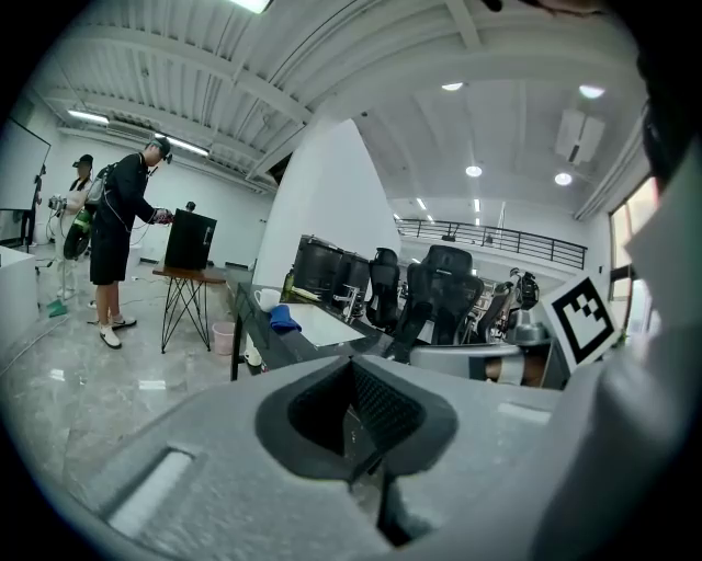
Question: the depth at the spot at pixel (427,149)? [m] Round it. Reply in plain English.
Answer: Looking through the camera, the spot at pixel (427,149) is about 4.28 meters away.

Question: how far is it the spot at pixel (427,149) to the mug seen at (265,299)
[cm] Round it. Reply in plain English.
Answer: The vector from the spot at pixel (427,149) to the mug seen at (265,299) has a length of 629 centimeters.

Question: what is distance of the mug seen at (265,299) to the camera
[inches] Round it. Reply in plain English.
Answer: From the lens, the mug seen at (265,299) is about 24 inches away.

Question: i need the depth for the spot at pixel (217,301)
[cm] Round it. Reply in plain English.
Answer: Seen from the camera, the spot at pixel (217,301) lies at a depth of 243 centimeters.

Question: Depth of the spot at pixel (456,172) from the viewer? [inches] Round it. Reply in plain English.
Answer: From the lens, the spot at pixel (456,172) is about 181 inches away.

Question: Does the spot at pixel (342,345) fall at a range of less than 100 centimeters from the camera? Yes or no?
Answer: Yes.

